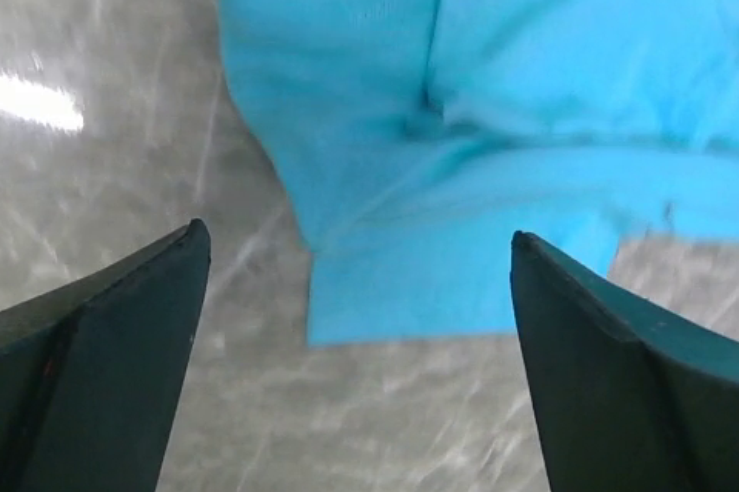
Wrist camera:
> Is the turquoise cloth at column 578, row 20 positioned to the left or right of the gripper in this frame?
Right
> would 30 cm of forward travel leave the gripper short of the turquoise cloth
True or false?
False
